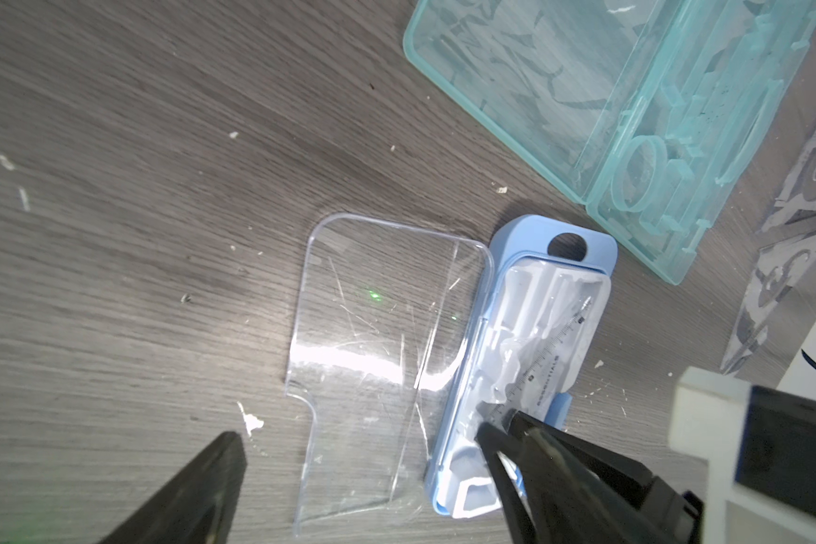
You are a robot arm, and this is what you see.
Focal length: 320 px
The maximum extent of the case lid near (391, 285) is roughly 18.4 cm.
